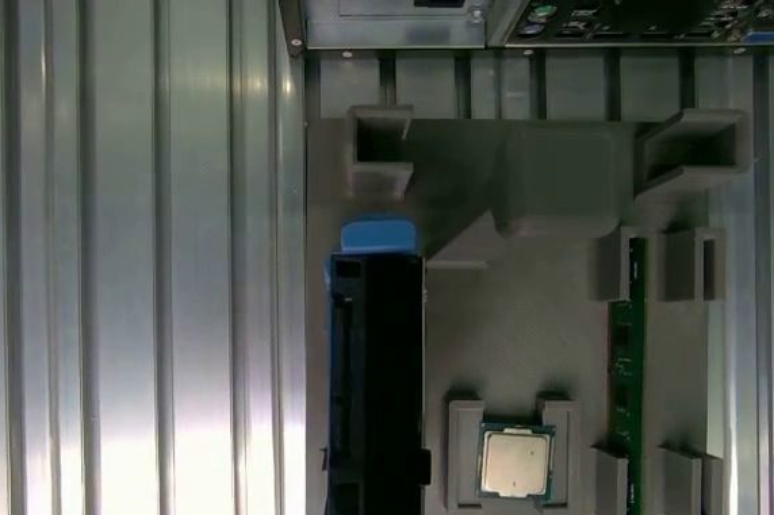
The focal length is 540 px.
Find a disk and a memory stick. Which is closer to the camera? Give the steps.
Disk: pixel (376, 391), depth ~ 12.7 cm
Memory stick: pixel (623, 406), depth ~ 26.2 cm
Comparison: 12.7 < 26.2
Closer to the camera: disk
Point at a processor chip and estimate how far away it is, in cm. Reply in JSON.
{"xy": [517, 462], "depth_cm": 26.2}
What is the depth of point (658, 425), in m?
0.276
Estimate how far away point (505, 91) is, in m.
0.282
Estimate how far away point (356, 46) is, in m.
0.272
